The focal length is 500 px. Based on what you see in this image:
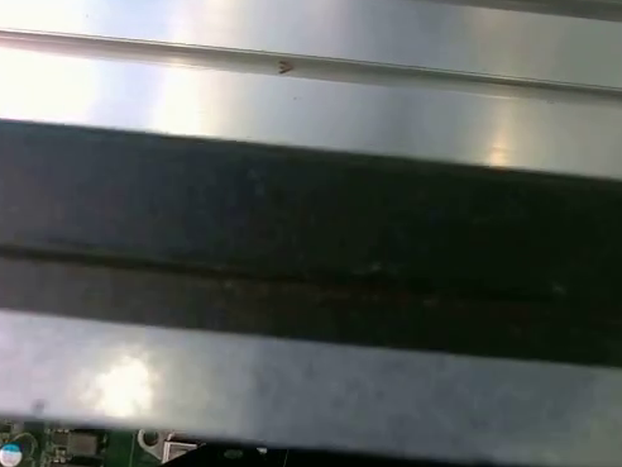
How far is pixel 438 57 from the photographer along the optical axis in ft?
0.699

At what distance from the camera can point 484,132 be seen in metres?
0.212

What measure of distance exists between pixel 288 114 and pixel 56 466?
0.516 ft

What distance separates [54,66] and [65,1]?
0.029 metres

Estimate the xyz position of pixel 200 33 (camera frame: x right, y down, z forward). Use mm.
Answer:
(-48, -86, 211)

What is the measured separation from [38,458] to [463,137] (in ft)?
0.663

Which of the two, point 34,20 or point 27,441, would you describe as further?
point 34,20

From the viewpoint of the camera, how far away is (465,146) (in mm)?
211

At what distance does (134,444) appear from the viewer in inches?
6.92

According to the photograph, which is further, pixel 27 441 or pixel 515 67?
pixel 515 67

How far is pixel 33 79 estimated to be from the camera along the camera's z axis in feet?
0.687

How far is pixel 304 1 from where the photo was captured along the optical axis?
0.700 feet

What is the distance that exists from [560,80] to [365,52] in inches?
3.34

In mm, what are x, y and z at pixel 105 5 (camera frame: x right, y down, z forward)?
(-89, -99, 211)

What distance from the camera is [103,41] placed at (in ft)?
0.692

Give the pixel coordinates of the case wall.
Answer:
(307,246)

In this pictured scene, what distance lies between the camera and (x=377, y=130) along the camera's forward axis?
0.696 feet
